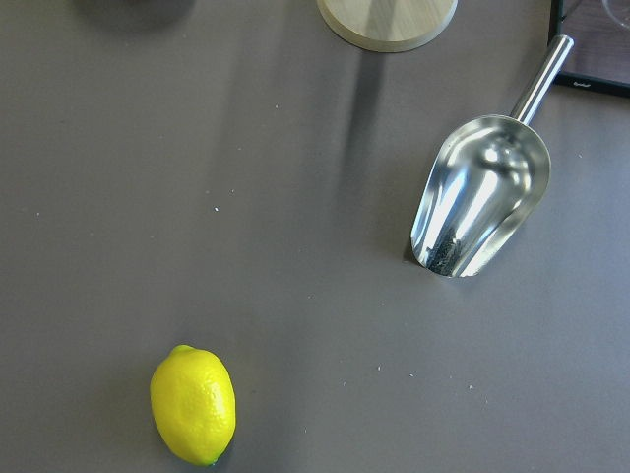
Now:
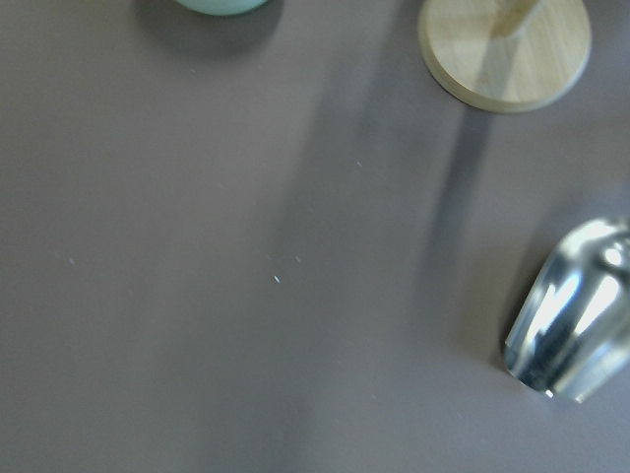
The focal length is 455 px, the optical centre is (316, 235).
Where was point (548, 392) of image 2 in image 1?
[453, 274]
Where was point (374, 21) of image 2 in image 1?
out of view
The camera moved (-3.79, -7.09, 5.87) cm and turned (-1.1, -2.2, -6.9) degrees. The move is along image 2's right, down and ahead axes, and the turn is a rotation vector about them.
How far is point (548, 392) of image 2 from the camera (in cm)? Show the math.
Same point in image 1: (453, 274)
Lens distortion: small
With the camera's turn undone = (453, 274) rotated by (1.1, 2.2, 6.9) degrees = (467, 283)
Shift in y = 283 - 392 = -109 px
Pixels from centre = 283 - 235 = 48 px
Depth = (focal length * move down - pixels from centre * move ahead) / shift = (455 * (-7.09) - 48 * 5.87) / (-109) = (-3225.95 - 281.76) / (-109) = -3507.71 / (-109) = 32.2 cm
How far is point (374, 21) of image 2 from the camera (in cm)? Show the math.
Same point in image 1: out of view, so can't triangulate
Depth ~ 36.7 cm
